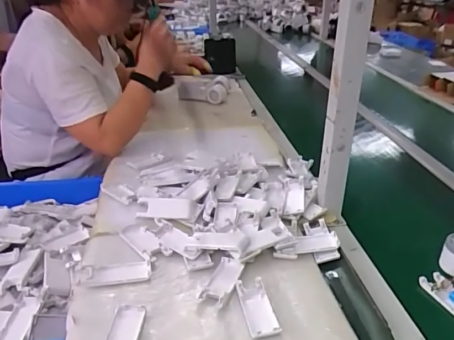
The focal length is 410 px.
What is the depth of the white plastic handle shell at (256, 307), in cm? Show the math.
Endpoints: (256, 277), (274, 335)
True size ≈ 8.3 cm
Size in the image = √((274 - 256)² + (335 - 277)²) = 61 px
Depth = focal length · true size / size in the image = 410 · 8.3 / 61 = 55.8 cm
